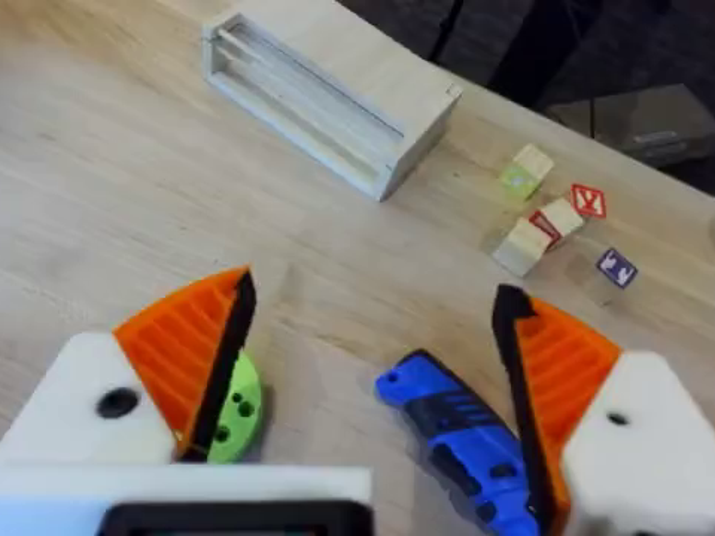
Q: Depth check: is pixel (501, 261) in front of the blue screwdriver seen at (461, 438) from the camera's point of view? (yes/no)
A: No
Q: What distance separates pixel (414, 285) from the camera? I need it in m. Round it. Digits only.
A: 0.41
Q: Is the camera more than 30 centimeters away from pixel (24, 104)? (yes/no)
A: Yes
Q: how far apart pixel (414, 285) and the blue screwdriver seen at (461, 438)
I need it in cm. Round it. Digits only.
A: 12
